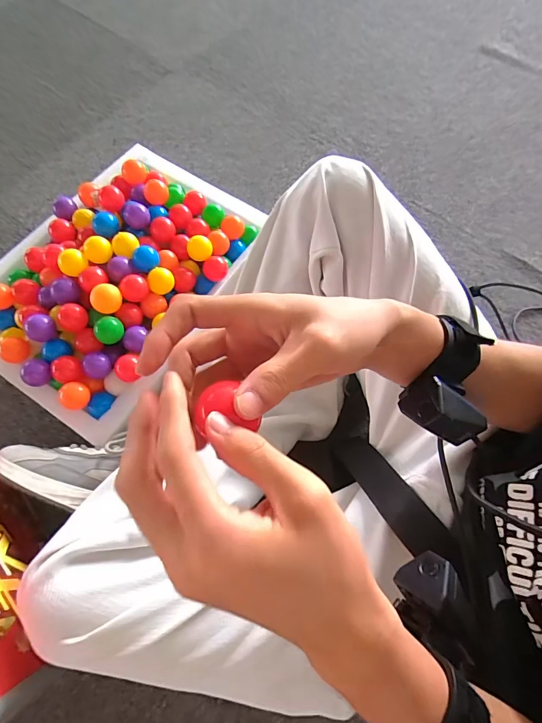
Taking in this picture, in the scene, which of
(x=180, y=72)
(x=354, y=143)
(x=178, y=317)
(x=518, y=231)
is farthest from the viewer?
(x=180, y=72)

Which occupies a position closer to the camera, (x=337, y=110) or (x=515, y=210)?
(x=515, y=210)

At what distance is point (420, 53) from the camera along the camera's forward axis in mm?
894

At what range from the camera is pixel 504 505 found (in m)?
0.297

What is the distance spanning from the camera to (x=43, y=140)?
0.783 meters

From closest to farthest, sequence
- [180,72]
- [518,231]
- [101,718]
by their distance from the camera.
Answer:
[101,718]
[518,231]
[180,72]

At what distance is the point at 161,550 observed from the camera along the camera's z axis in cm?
16.9

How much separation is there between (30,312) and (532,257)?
83.6 cm

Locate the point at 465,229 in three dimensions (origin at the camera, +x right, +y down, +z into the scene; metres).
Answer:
(0.366, -0.248, 0.705)

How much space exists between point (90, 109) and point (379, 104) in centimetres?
63.9

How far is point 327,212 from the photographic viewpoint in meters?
0.414

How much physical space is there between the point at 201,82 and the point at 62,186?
0.411 m

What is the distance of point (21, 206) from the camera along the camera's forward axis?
712 millimetres

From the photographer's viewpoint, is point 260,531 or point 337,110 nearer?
point 260,531

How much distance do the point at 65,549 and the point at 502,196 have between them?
0.904 metres

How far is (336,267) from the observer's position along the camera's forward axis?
0.426 m

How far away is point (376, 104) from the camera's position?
84.4 cm

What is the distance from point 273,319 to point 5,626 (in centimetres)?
37.7

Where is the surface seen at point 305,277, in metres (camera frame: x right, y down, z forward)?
(0.043, -0.105, 0.468)

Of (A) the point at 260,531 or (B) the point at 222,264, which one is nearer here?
(A) the point at 260,531

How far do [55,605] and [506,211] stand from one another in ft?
2.979

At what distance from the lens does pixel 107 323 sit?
19.66 inches

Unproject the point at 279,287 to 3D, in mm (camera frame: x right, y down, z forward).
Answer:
(10, -94, 473)
